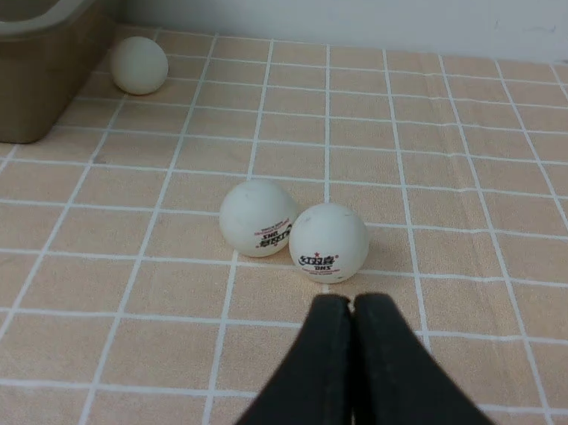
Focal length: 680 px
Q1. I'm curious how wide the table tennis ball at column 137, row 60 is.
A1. ~38mm.

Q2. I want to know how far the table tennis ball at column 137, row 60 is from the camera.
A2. ~462mm.

